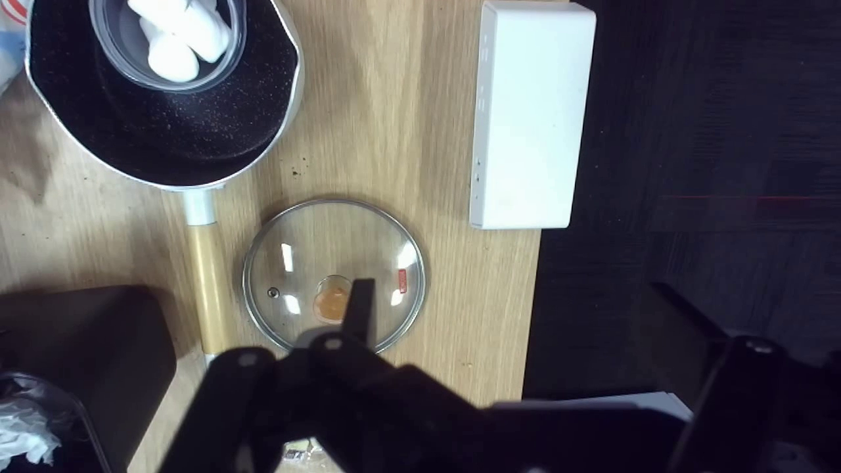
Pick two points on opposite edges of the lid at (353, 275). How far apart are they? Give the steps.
Actual size ≈ 17.0 cm
Edge pixels: (243, 273), (425, 277)
Size in the image = √((425 - 243)² + (277 - 273)²) = 182 px
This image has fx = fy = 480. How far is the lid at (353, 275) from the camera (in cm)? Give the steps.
Distance = focal length · actual size / size in the image = 480 · 17.0 / 182 = 44.8 cm
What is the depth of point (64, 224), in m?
0.413
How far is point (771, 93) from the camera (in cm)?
132.8
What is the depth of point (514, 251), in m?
0.477
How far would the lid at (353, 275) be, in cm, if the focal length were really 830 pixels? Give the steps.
Distance = focal length · actual size / size in the image = 830 · 17.0 / 182 = 77.5 cm
